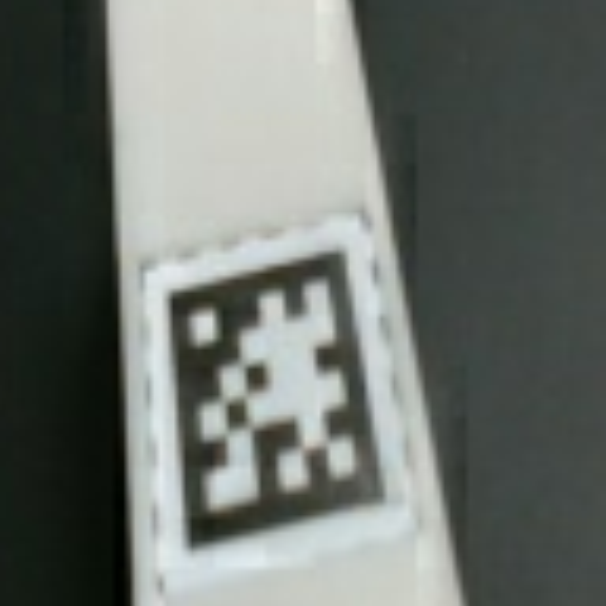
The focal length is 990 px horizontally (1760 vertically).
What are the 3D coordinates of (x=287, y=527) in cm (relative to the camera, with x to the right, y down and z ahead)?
(-0.1, 1.2, 9.4)

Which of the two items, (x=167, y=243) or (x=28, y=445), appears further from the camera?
(x=28, y=445)

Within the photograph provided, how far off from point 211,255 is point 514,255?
58 millimetres

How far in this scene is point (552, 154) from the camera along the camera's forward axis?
157 mm

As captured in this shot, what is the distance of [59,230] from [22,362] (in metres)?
0.01

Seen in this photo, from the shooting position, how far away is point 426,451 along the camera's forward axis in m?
0.10

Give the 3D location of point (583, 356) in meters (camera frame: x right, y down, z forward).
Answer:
(0.039, 0.004, 0.142)

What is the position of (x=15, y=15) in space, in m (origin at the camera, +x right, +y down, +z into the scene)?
(-0.050, -0.028, 0.173)

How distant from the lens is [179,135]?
0.12 metres

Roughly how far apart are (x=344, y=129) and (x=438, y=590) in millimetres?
36

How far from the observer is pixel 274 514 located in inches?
3.71

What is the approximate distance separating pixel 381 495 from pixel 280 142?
0.03m

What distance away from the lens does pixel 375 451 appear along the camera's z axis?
9.7 cm

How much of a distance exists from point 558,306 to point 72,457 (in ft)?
0.23

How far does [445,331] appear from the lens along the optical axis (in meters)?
0.14

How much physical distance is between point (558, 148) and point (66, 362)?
7.7cm

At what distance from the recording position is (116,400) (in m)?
0.14

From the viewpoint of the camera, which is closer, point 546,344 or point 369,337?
point 369,337

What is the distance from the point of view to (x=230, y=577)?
0.300 feet

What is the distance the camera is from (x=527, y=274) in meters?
0.15

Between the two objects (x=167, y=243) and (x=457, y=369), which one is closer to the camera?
(x=167, y=243)
